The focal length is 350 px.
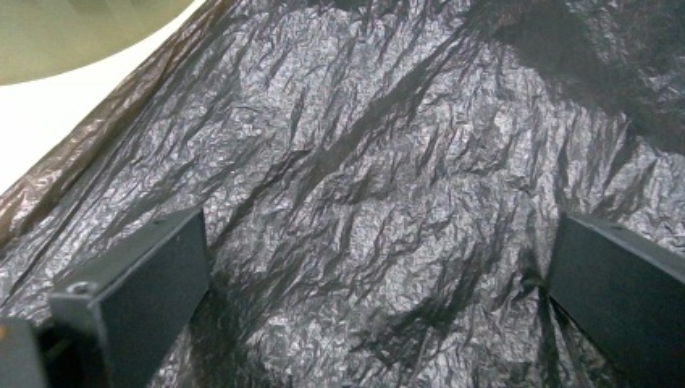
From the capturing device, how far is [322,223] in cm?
12.4

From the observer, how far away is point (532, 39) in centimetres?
15.5

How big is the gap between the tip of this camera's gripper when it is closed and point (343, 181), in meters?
0.022

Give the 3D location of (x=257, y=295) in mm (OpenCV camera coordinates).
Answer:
(-27, 33, 114)

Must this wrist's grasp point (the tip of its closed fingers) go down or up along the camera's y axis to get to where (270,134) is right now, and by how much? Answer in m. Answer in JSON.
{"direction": "up", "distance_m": 0.029}

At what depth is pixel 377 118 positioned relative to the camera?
5.51 inches

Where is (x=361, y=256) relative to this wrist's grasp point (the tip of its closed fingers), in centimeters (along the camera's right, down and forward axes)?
(-0.2, 1.4, 0.5)

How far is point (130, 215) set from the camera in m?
0.115

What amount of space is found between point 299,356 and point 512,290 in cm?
7.0

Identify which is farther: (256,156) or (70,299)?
(256,156)

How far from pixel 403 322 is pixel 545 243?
5.4 centimetres

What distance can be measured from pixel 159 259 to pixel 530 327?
0.325ft

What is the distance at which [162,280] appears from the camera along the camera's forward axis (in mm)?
70

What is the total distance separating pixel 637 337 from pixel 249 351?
9.5 centimetres

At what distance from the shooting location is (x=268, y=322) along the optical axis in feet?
0.358

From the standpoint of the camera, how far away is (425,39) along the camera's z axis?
0.154m

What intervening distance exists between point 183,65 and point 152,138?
37mm

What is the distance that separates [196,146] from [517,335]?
129mm

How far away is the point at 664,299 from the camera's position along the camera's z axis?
2.43 inches

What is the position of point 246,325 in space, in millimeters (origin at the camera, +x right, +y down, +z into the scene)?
(-30, 41, 109)

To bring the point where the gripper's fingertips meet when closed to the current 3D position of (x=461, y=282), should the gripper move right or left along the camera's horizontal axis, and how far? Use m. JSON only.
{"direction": "right", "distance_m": 0.030}

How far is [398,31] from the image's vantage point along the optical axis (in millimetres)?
155

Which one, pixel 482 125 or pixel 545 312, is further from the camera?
pixel 482 125

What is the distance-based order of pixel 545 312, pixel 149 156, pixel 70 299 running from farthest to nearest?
pixel 149 156 > pixel 545 312 > pixel 70 299

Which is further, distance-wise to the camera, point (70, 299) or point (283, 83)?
point (283, 83)

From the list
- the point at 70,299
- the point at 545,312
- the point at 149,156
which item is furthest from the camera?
the point at 149,156

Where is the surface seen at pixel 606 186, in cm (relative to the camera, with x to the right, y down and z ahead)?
(9.1, -0.2, 12.0)
